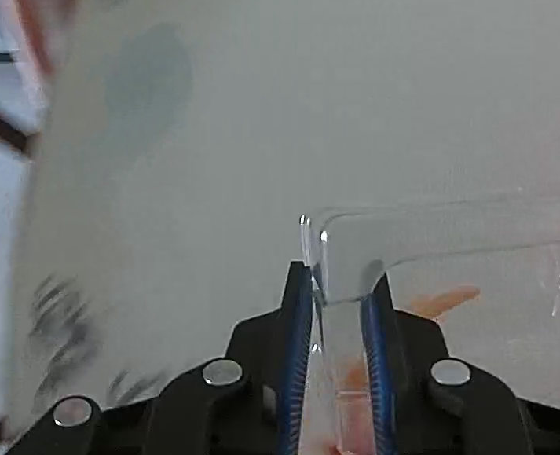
distance camera the surface at column 281, row 288

Approximately 219 mm

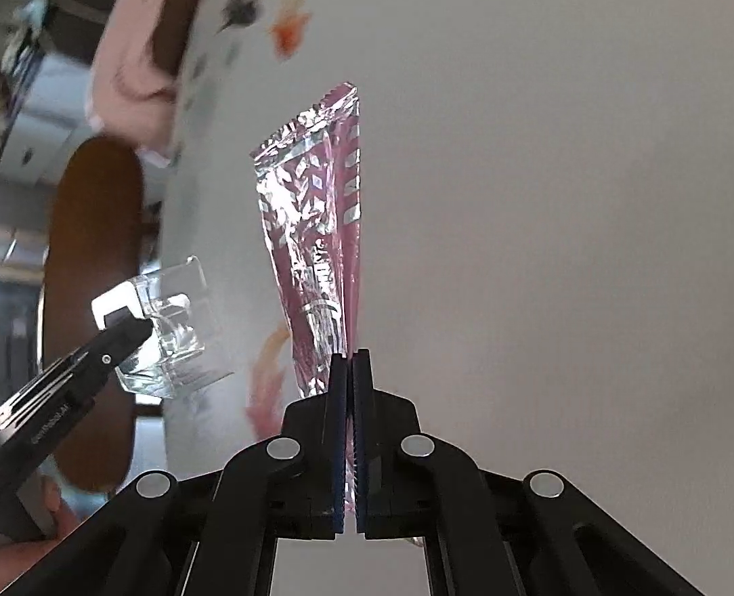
distance camera the surface at column 370, row 214

Approximately 239 mm

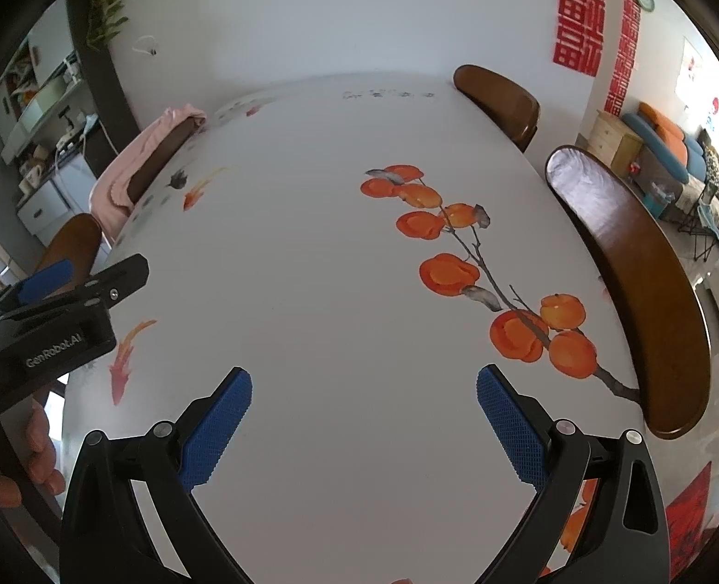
distance camera the surface at column 308, row 432

Approximately 212 mm

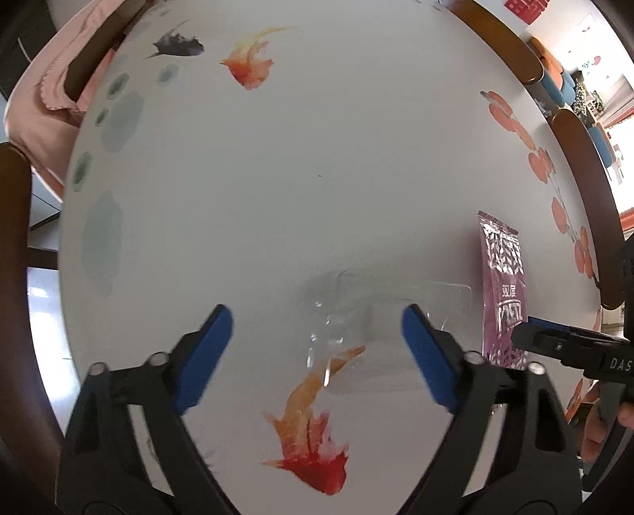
distance camera the surface at column 339, row 108

Approximately 189 mm

